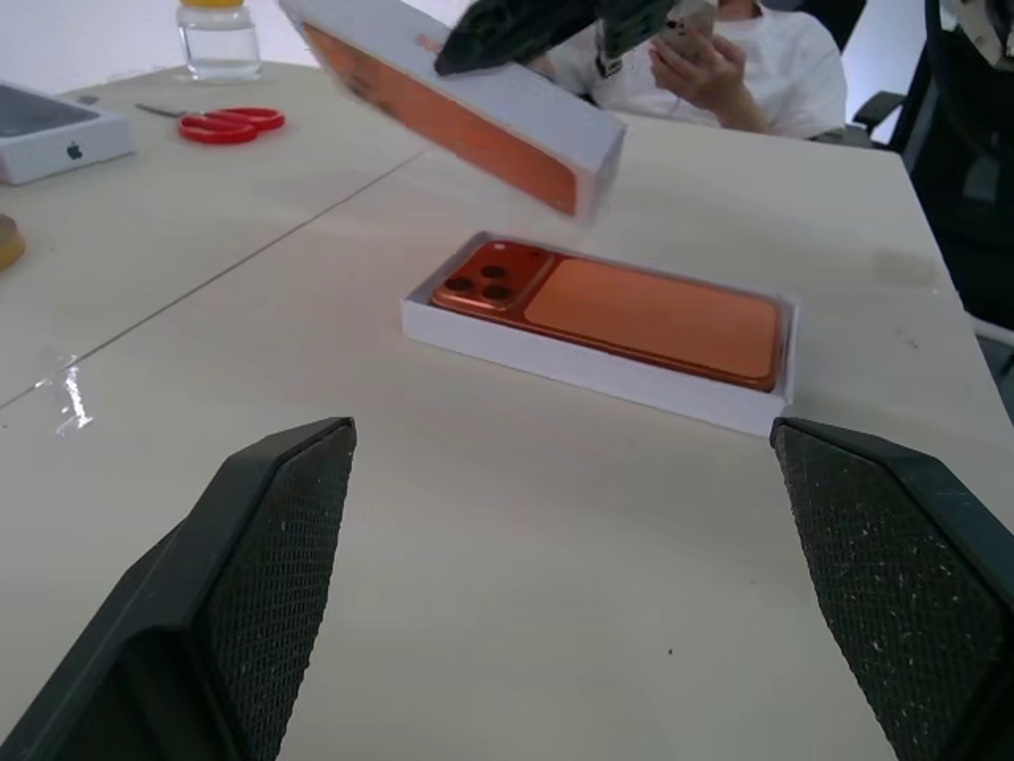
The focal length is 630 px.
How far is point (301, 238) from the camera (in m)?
0.379
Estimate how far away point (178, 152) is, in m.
0.491
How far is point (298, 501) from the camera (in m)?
0.078
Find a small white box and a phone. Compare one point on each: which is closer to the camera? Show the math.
Small white box: pixel (51, 135), depth ≈ 43.0 cm
Phone: pixel (688, 325), depth ≈ 28.3 cm
Depths: 28.3 < 43.0
Closer to the camera: phone
